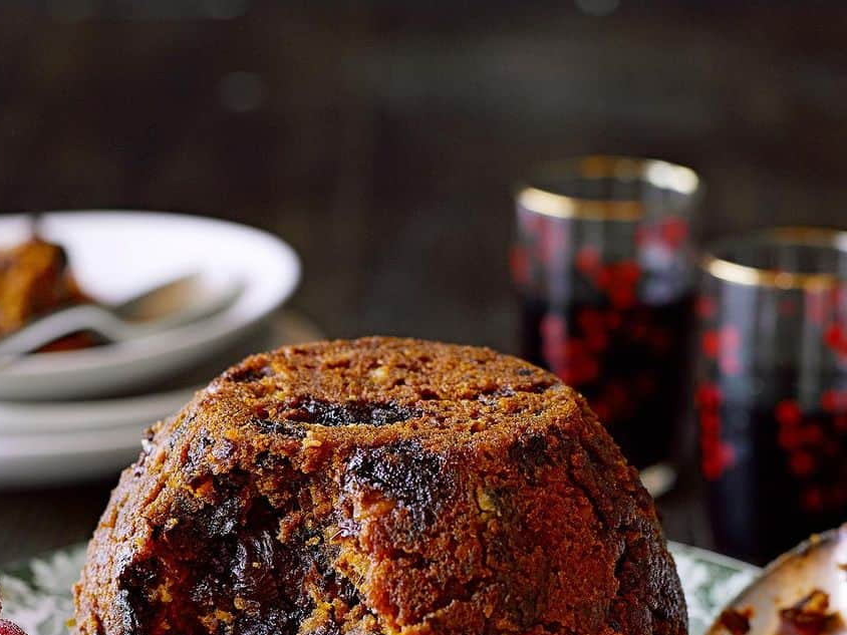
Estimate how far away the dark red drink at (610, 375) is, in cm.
89.2
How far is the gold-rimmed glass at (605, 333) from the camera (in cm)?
89.4
